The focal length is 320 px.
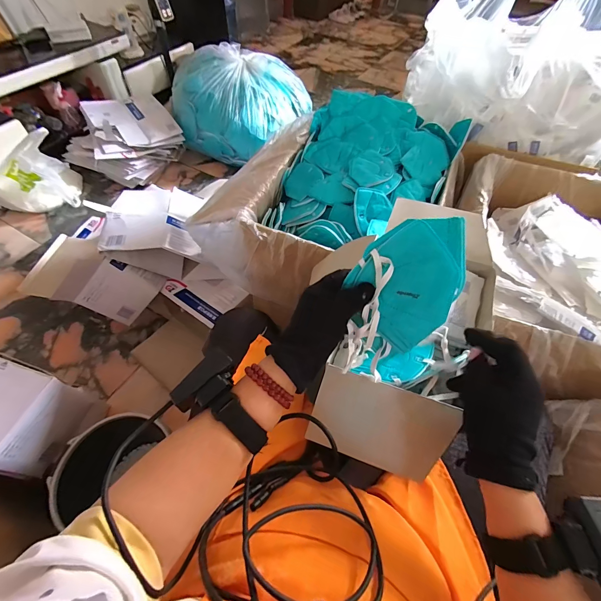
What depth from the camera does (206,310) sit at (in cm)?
99.0

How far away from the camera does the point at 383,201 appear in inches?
28.92

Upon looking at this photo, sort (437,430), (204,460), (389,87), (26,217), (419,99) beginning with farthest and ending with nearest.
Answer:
(389,87) → (26,217) → (419,99) → (437,430) → (204,460)

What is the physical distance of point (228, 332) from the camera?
1.965ft

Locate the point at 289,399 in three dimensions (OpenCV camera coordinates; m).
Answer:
(-0.012, 0.106, 0.341)

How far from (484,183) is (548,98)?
0.26m

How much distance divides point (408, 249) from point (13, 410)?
87.5 centimetres

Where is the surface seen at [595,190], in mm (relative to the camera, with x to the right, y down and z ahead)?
(753, -280, 815)

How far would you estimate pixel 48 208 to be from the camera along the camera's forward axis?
1.42m

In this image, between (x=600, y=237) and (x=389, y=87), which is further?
(x=389, y=87)

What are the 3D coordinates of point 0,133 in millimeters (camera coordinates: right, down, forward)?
(-1288, -715, 1367)

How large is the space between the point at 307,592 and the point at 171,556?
12.2 centimetres

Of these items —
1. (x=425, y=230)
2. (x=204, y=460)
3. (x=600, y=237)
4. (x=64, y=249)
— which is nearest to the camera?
(x=204, y=460)

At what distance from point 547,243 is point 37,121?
2.17 meters

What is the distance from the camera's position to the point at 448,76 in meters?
0.79

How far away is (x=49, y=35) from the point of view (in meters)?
1.56

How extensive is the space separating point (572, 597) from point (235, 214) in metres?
0.74

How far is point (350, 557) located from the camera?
29.8 centimetres

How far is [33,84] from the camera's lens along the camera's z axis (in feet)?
4.94

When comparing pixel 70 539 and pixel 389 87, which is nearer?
pixel 70 539

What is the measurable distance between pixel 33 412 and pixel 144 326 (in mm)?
515

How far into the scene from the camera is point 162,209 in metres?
1.03

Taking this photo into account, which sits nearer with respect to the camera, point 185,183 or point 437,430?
point 437,430
